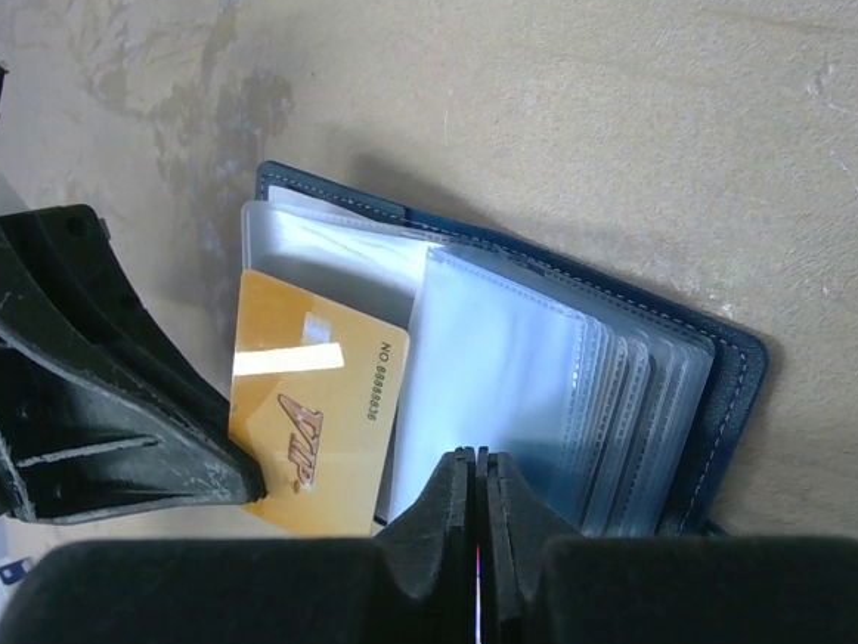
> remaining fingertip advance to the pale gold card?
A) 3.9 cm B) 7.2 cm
A) 3.9 cm
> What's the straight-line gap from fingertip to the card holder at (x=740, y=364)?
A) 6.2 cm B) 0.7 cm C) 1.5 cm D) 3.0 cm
A) 6.2 cm
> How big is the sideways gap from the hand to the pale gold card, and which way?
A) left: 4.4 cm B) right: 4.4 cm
A) left: 4.4 cm
